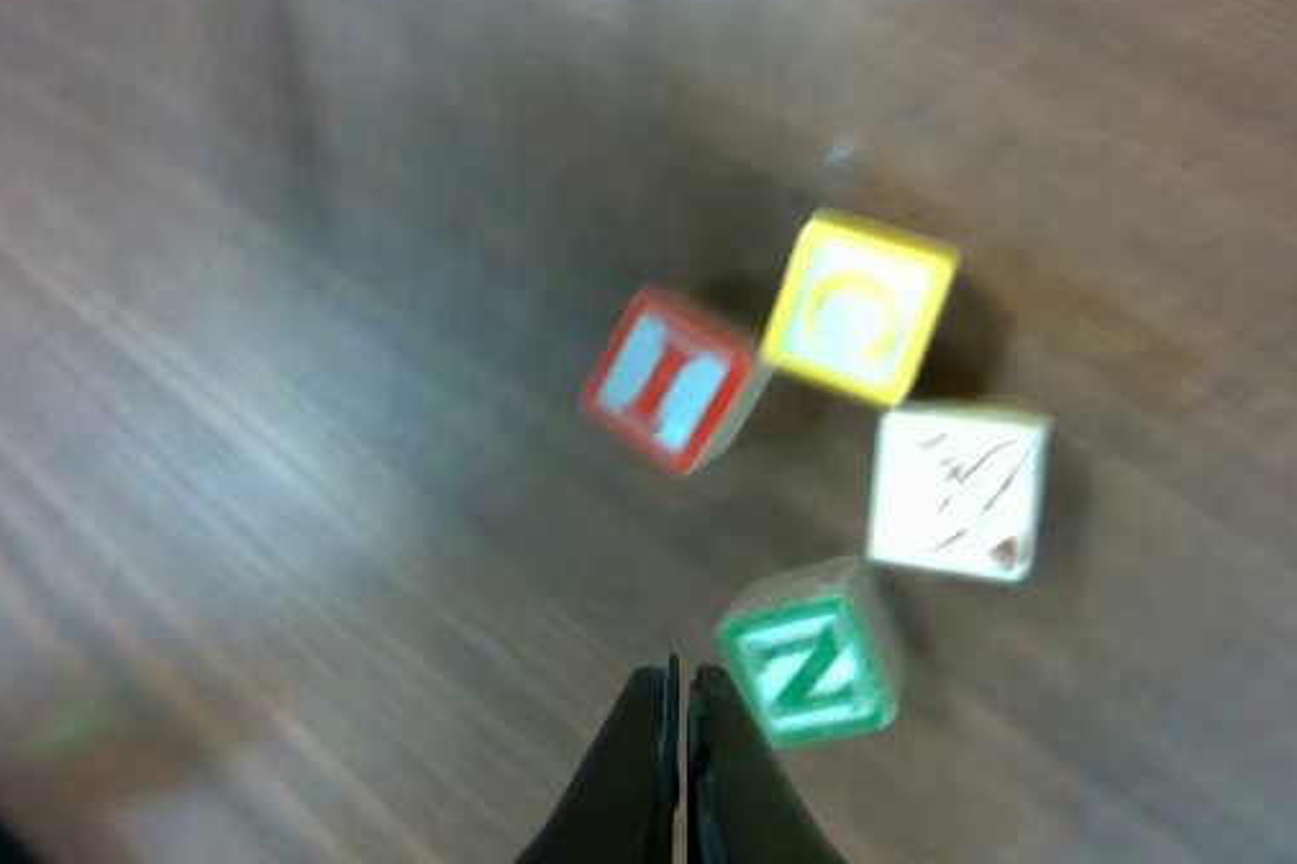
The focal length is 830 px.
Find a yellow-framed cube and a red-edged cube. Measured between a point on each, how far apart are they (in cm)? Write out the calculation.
Yellow-framed cube: pixel (870, 273), depth ≈ 16.0 cm
Red-edged cube: pixel (680, 378), depth ≈ 17.5 cm
Offset in the image plane ≈ 4.2 cm
Depth offset = 17.5 − 16.0 = 1.5 cm
Straight-line distance = √(offset in the image plane² + depth offset²) = √(4.2² + 1.5²) = 4.5 cm
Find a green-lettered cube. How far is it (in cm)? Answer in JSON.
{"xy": [806, 631], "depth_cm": 17.3}
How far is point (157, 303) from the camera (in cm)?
26.1
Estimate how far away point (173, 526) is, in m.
0.27
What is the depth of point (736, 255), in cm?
19.9
